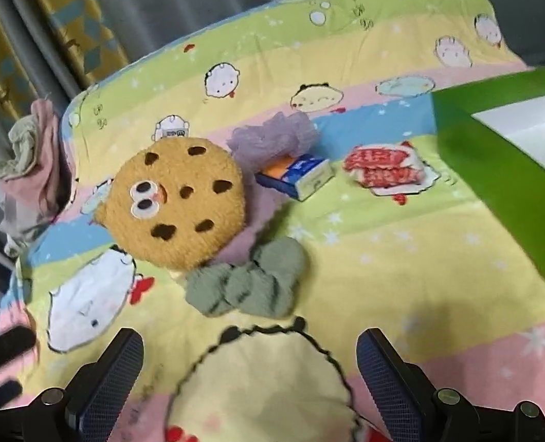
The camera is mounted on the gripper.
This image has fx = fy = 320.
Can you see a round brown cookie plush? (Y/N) Y
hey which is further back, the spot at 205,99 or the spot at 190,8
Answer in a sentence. Given the spot at 205,99 and the spot at 190,8, the farther one from the lens is the spot at 190,8.
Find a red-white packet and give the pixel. 386,166
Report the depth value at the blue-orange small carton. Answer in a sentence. Relative to the camera, the blue-orange small carton sits at a depth of 31.0cm.
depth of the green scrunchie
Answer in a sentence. The image puts the green scrunchie at a depth of 22.2cm.
